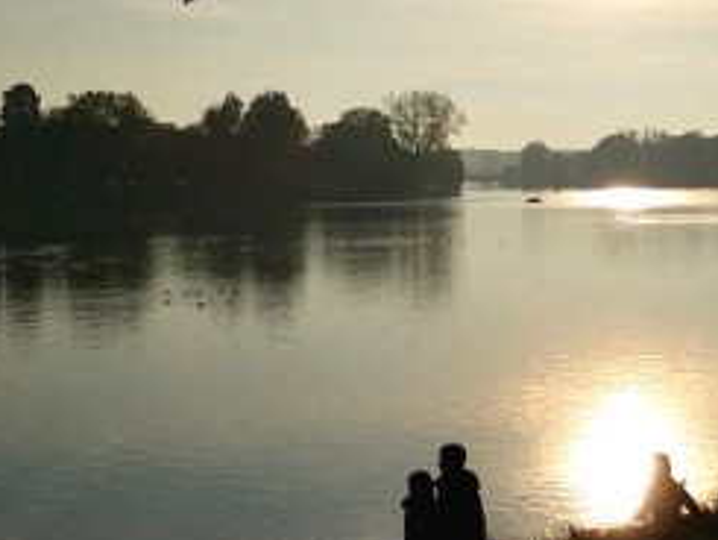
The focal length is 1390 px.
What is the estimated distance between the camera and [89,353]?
4979 cm

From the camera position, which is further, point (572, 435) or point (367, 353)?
point (367, 353)

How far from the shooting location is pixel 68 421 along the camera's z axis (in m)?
37.4

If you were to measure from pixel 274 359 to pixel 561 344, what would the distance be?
1029 cm

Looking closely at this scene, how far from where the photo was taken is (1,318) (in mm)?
60069

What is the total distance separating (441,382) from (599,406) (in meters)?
6.28

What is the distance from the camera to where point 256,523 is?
84.6ft

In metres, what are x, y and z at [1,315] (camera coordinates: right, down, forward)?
(-14.39, 1.78, 61.13)

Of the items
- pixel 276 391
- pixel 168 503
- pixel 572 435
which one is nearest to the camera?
pixel 168 503

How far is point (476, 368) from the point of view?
146ft

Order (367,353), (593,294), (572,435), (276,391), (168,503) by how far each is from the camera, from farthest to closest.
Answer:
1. (593,294)
2. (367,353)
3. (276,391)
4. (572,435)
5. (168,503)

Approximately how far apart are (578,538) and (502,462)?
1113cm

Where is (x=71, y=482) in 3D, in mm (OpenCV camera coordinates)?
(-5695, 4288, 30178)

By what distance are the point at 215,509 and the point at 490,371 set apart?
18.1 metres

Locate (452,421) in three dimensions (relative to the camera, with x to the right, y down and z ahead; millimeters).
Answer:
(2382, 3788, 35333)

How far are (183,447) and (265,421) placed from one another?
11.0ft

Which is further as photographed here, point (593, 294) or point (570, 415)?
point (593, 294)

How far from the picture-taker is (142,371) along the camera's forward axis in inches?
1792

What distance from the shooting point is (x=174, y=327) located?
56.3m

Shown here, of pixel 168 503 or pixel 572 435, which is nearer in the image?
pixel 168 503

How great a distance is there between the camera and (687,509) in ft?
44.2

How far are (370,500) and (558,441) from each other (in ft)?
22.1

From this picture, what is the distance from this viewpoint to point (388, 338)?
52.5 metres
